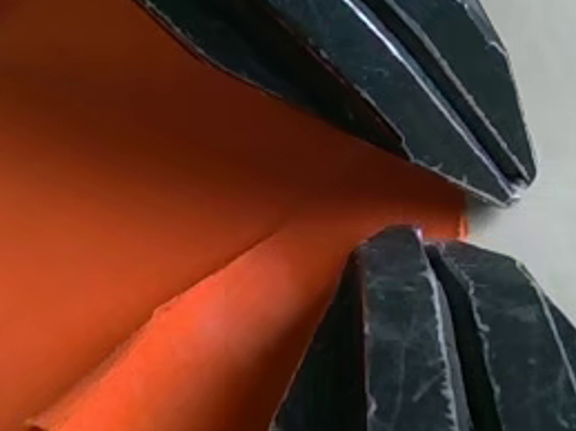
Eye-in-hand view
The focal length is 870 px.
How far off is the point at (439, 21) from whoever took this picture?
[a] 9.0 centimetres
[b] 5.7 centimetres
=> a
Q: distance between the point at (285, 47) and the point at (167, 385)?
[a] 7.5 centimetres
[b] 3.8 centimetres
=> b
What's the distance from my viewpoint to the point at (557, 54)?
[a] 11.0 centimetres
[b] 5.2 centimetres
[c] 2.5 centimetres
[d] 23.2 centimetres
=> a
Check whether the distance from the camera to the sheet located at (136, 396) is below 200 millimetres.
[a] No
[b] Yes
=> b
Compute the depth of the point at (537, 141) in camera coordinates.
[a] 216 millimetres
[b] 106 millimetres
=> b
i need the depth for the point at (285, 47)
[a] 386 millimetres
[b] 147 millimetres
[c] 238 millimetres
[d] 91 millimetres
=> d
